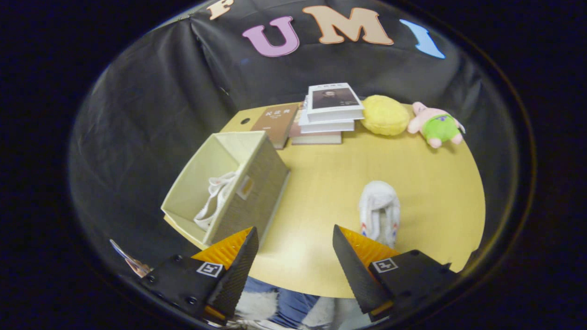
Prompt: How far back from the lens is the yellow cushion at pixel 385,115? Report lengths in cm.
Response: roughly 36.3cm

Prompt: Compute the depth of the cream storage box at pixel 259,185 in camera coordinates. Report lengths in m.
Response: roughly 0.293m

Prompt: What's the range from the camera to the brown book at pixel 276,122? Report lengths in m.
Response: roughly 0.556m

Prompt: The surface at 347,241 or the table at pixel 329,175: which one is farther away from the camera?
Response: the table at pixel 329,175

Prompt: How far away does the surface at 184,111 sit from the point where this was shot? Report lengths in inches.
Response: roughly 25.0in

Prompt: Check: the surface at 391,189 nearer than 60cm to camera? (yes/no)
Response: yes

